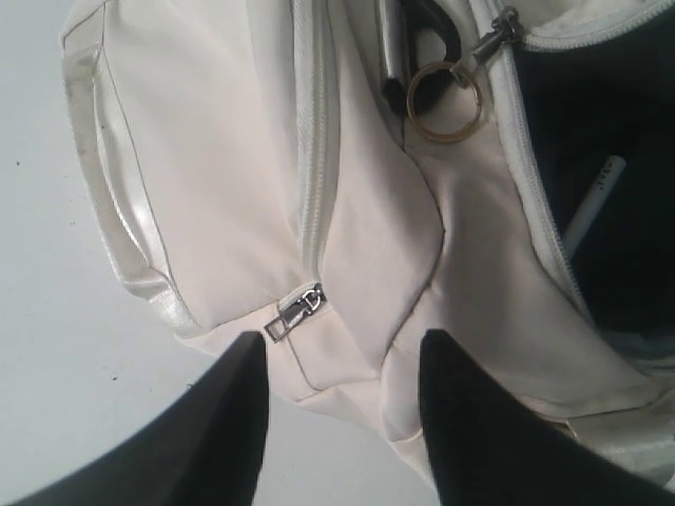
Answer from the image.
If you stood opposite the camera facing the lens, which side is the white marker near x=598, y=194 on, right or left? Left
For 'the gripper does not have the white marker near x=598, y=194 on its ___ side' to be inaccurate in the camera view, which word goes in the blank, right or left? Right
